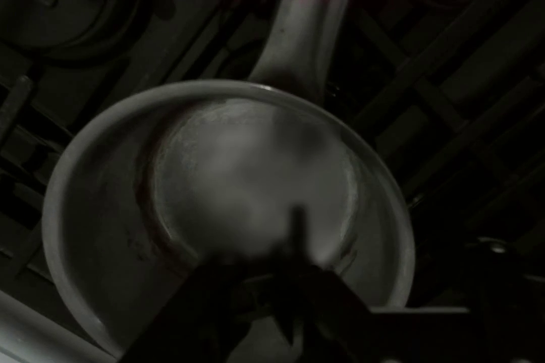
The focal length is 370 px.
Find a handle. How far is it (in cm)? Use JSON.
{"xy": [298, 46], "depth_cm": 12.3}
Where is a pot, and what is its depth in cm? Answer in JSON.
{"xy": [97, 212], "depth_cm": 17.3}
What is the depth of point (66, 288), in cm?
16.0
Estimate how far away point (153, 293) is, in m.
0.204
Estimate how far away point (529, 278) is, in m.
0.103
